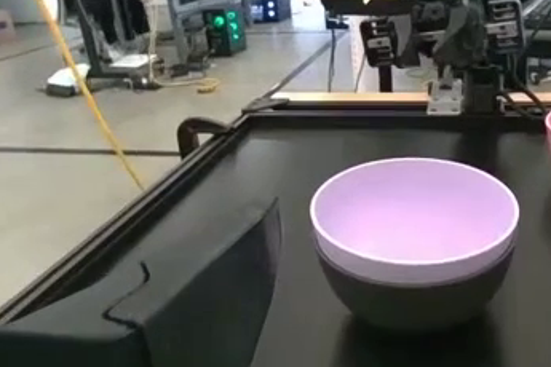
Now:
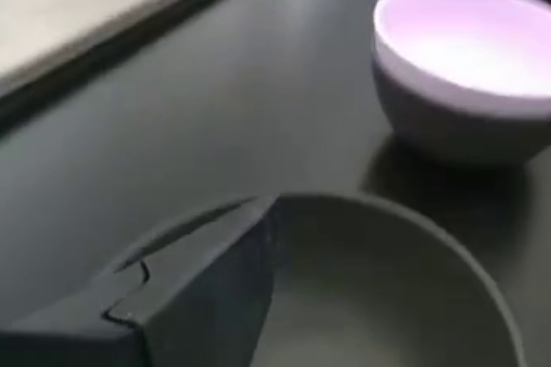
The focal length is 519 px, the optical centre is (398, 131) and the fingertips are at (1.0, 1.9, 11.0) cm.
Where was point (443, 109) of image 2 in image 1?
[390, 288]
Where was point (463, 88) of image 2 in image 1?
[406, 265]
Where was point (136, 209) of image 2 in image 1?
out of view
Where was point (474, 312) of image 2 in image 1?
out of view
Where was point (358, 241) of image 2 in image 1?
out of view
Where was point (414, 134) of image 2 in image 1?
[371, 314]
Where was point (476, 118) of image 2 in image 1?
[424, 288]
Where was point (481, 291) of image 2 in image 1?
out of view
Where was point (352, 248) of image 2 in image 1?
out of view
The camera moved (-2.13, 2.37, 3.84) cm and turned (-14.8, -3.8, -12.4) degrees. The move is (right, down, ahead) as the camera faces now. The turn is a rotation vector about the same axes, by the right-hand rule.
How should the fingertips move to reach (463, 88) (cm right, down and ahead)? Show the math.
Match in image 1: (406, 265)
Lens distortion: small
Without the rotation = (406, 265) rotated by (14.8, 3.8, 12.4) degrees = (426, 131)
Disparity in y = 131 - 88 = 43 px
Pixels from centre = 131 - 131 = 0 px
Depth = (focal length * move down - pixels from centre * move ahead) / disparity = (519 * 2.37 - 0 * 3.84) / 43 = (1230.03 - 0) / 43 = 1230.03 / 43 = 28.6 cm
Right of the camera = (x - centre x) * depth / focal length = (463 - 398) * 28.6 / 519 = 3.6 cm
Down from the camera = (y - centre y) * depth / focal length = (88 - 131) * 28.6 / 519 = -2.4 cm
Offset = (right, down, depth) - fingertips = (3.6, -2.4, 28.6) - (1.0, 1.9, 11.0) = (2.6, -4.3, 17.6) cm
Between the fingers? no
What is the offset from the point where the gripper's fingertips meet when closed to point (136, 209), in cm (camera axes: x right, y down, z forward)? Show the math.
Match in image 1: out of view, so can't triangulate
Depth by eye ~ 31.4 cm
Right of the camera ~ -16.0 cm
Down from the camera ~ 4.8 cm
Offset = (right, down, depth) - fingertips = (-16.0, 4.8, 31.4) - (1.0, 1.9, 11.0) = (-17.0, 2.9, 20.4) cm
Between the fingers? no
